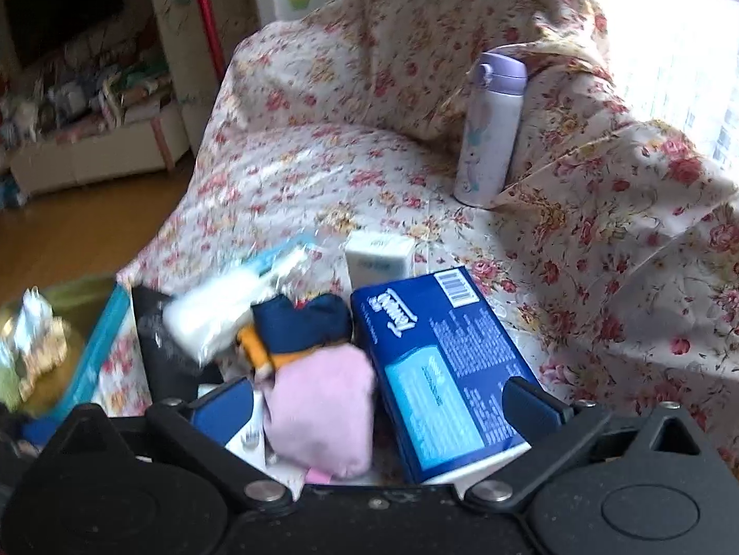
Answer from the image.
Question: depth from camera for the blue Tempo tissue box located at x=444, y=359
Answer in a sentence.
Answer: The blue Tempo tissue box located at x=444, y=359 has a depth from the camera of 249 millimeters.

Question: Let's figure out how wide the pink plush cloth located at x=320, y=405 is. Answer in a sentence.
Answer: The pink plush cloth located at x=320, y=405 has a width of 70 millimeters.

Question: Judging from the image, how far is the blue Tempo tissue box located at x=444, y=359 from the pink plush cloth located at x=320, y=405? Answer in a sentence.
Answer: Between the blue Tempo tissue box located at x=444, y=359 and the pink plush cloth located at x=320, y=405, the distance is 86 millimeters.

